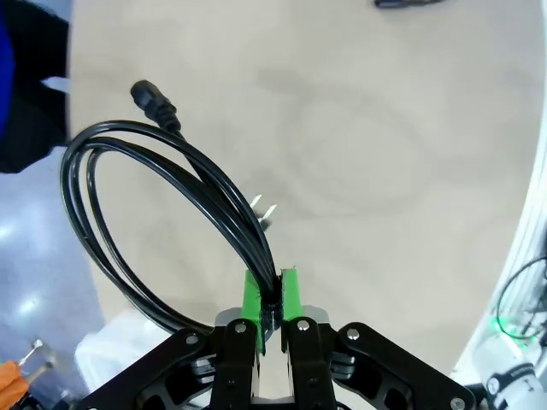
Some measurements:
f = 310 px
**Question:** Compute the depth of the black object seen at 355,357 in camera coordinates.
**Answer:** about 3.6 in

